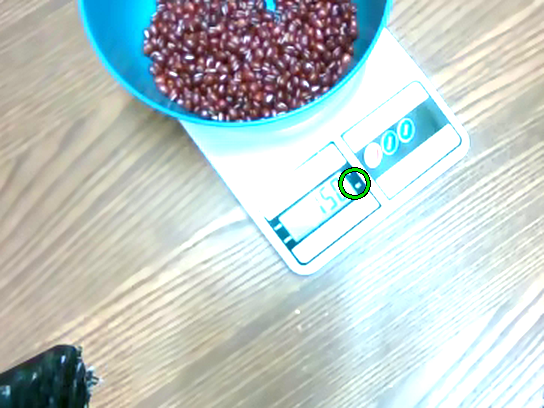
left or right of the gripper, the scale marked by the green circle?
That's right.
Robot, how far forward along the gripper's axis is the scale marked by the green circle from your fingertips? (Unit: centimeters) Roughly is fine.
23 cm forward.
